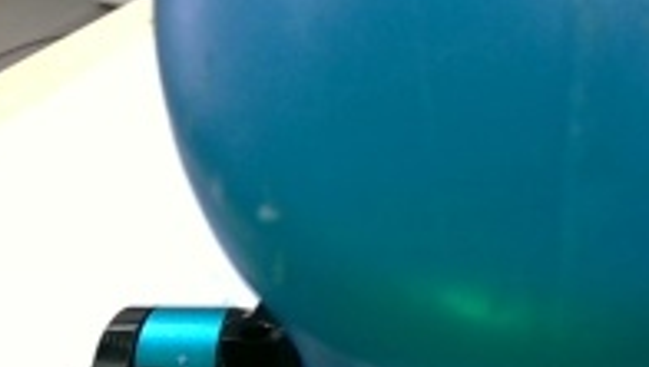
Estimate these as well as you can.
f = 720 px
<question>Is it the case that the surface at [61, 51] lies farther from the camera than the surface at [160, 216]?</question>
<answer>yes</answer>
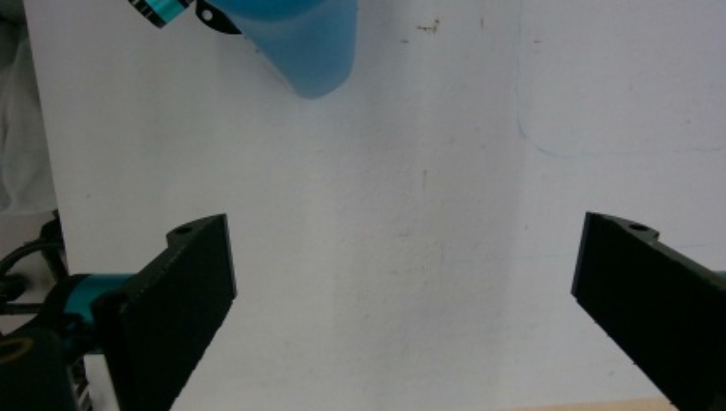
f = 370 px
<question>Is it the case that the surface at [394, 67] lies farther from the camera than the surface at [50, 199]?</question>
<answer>no</answer>
